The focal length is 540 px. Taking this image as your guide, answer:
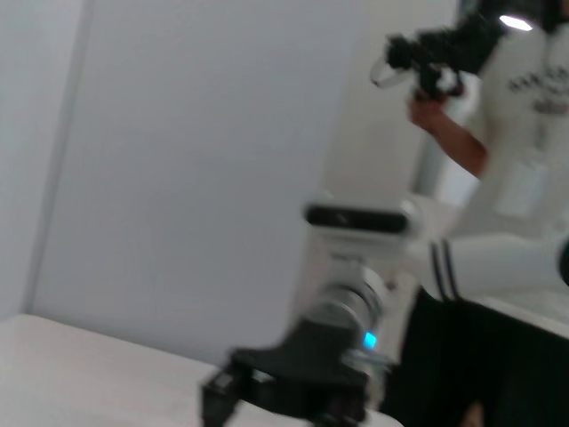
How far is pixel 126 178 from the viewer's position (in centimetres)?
80.9

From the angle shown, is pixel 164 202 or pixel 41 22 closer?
pixel 41 22

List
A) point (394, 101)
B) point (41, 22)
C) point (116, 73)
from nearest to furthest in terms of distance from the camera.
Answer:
point (41, 22) → point (116, 73) → point (394, 101)

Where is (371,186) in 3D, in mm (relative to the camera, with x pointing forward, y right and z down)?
(1748, 299, -96)

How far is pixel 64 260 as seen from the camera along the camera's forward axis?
810 mm

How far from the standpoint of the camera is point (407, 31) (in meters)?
1.703

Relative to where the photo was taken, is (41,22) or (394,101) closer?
(41,22)

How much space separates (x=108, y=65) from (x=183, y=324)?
399mm

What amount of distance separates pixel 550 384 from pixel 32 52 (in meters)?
0.972

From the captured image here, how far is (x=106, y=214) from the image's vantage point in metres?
0.810

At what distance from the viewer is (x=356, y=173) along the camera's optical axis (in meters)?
1.737

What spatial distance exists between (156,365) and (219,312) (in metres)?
0.118

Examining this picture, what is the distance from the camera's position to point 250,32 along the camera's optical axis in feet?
2.648

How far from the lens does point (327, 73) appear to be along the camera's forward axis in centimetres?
81.5

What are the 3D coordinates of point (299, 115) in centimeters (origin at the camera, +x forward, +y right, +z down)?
(81.4, 3.1, -15.2)

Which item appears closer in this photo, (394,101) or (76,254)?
(76,254)

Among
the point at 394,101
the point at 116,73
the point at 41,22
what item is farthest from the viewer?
the point at 394,101

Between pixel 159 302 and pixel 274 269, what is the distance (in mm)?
179

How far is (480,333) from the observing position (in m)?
1.077

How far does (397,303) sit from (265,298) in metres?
1.061

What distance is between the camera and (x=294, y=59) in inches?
31.96

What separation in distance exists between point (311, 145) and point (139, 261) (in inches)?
12.28

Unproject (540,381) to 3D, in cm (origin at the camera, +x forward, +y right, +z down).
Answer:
(97.0, 46.5, 29.3)
